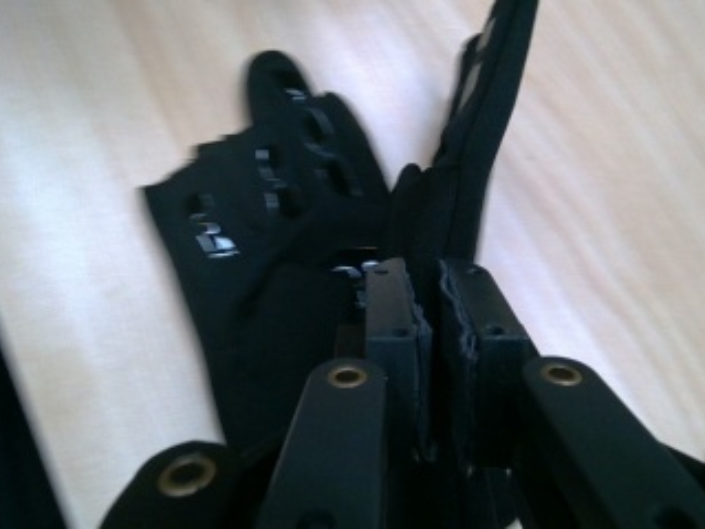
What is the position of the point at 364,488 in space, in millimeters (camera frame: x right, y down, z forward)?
(1, 23, 50)

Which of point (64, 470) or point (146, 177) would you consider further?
point (146, 177)

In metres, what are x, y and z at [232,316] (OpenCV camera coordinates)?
(-0.044, 0.019, 0.182)

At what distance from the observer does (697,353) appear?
22.1 cm

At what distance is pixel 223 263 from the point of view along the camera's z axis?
18.6 centimetres

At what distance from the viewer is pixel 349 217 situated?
0.650ft

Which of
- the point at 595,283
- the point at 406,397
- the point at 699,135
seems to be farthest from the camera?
the point at 699,135

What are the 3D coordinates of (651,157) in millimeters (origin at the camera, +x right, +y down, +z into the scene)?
(161, -58, 247)

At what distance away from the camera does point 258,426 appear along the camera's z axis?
175mm

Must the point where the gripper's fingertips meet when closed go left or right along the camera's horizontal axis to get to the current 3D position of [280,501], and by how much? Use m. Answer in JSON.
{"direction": "left", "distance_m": 0.023}

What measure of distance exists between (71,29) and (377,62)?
0.137m

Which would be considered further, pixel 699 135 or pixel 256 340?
pixel 699 135

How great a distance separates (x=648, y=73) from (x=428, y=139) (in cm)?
14.7

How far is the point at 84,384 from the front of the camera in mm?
179

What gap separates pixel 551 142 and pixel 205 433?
20.9 centimetres

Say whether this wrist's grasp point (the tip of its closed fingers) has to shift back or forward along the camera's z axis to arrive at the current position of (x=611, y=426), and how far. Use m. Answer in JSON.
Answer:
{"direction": "back", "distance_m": 0.055}

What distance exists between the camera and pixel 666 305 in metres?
0.225

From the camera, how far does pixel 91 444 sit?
174mm

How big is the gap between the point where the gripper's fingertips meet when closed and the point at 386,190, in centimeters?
10.2

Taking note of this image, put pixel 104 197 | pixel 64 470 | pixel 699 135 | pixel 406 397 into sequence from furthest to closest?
pixel 699 135 > pixel 104 197 > pixel 64 470 > pixel 406 397

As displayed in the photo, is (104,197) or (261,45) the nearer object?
(104,197)

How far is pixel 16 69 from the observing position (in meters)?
0.208

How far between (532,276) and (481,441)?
0.157 meters

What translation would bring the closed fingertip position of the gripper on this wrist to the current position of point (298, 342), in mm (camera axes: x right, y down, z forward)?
(-36, 23, 69)

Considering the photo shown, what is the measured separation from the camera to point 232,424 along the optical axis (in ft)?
0.577

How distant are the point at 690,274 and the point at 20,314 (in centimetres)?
29.7

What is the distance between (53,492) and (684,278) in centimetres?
28.6
